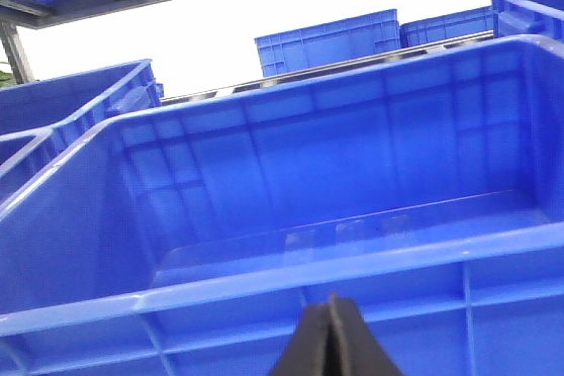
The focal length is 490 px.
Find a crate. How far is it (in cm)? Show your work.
Position in the image: (367, 34)
Edge pixels: (259, 57), (399, 28)
Size in the image = sqrt((399 - 259)^2 + (57 - 28)^2) = 143 px
Actual size ≈ 38.3 cm
Distance from the camera = focal length * actual size / size in the image = 490 * 38.3 / 143 = 131.2 cm
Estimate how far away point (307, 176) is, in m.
0.506
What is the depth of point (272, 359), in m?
0.224
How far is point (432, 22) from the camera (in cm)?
157.8
